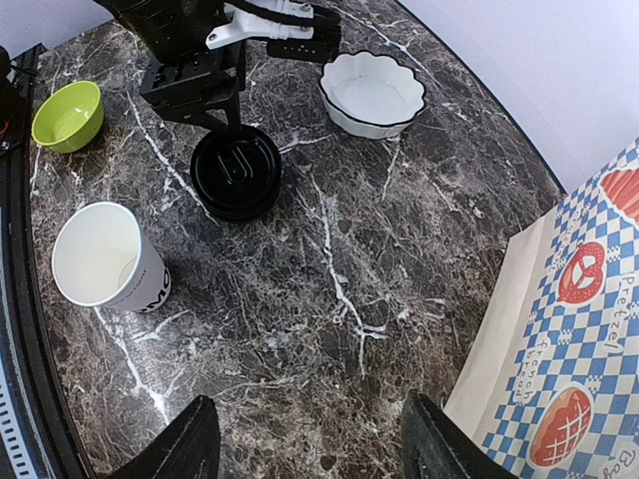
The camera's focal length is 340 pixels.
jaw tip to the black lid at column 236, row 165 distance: 11.2in.
